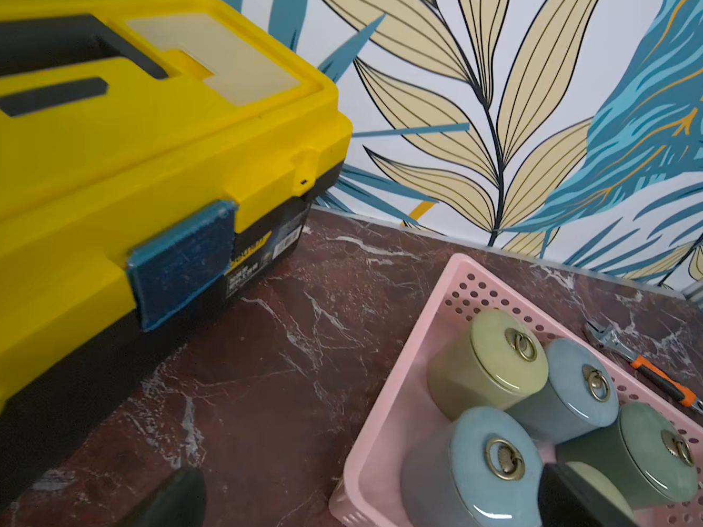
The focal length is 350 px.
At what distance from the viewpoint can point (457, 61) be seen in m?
0.379

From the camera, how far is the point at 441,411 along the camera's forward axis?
13.45 inches

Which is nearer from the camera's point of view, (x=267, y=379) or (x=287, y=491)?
(x=287, y=491)

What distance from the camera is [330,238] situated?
0.442 m

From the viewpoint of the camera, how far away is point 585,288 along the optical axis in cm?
57.2

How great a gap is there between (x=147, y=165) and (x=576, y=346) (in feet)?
1.219

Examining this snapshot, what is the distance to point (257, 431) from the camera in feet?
0.932

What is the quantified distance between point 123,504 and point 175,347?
10.1 centimetres

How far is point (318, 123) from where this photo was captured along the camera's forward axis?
0.268m

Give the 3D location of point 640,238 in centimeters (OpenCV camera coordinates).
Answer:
(51.4, -4.1, 59.9)

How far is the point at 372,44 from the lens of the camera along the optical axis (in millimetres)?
364

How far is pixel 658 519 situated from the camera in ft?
1.150

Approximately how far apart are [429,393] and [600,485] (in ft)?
0.499

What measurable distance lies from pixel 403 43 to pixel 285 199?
0.221m

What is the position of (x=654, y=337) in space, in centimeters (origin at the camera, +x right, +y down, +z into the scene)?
(50.6, 11.7, 55.5)

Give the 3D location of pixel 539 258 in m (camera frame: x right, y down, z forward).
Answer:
(0.339, -0.007, 0.616)

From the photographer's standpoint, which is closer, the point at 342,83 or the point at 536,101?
the point at 342,83

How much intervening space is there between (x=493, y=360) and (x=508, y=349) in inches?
0.66

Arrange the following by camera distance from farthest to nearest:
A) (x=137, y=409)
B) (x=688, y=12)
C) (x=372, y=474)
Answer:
1. (x=688, y=12)
2. (x=372, y=474)
3. (x=137, y=409)

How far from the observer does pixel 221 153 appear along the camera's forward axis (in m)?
0.192

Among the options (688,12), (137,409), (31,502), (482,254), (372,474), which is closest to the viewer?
(31,502)

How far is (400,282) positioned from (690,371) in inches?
20.32
